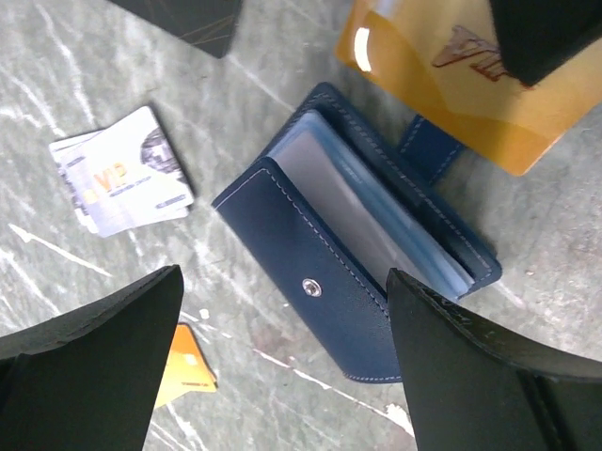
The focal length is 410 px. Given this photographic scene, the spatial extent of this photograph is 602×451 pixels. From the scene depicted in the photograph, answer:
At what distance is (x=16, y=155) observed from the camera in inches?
10.56

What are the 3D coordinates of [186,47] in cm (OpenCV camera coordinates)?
(-5.3, -8.2, 18.6)

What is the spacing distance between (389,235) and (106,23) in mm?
171

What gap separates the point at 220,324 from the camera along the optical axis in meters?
0.25

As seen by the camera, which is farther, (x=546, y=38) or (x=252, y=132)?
(x=252, y=132)

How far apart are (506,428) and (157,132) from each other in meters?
0.20

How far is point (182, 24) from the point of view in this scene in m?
0.18

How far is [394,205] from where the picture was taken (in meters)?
0.16

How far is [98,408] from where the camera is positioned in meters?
0.09

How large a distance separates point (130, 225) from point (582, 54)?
22.9 centimetres

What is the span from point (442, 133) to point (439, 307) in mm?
79

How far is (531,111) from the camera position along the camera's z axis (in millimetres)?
139

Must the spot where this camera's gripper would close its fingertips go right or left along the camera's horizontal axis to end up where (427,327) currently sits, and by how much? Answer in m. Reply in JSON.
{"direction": "right", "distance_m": 0.038}

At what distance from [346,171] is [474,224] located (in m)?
0.06

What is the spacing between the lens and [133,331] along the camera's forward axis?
0.344ft

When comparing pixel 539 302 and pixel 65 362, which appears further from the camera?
pixel 539 302

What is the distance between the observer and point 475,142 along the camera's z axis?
0.493ft

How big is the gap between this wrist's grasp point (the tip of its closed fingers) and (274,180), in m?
0.04

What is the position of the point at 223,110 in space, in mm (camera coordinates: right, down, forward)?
(-37, -54, 191)

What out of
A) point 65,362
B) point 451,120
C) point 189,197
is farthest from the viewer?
point 189,197

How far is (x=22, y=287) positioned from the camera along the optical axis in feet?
1.09

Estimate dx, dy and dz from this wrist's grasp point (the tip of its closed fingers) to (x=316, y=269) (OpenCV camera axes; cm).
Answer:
(1.3, 0.0, 1.8)

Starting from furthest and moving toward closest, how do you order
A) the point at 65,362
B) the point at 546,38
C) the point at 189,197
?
the point at 189,197, the point at 546,38, the point at 65,362

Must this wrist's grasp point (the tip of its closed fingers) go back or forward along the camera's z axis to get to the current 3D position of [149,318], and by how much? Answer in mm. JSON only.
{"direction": "back", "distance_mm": 33}

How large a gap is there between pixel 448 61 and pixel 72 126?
0.681ft

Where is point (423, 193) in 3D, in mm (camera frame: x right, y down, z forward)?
(47, -12, 156)
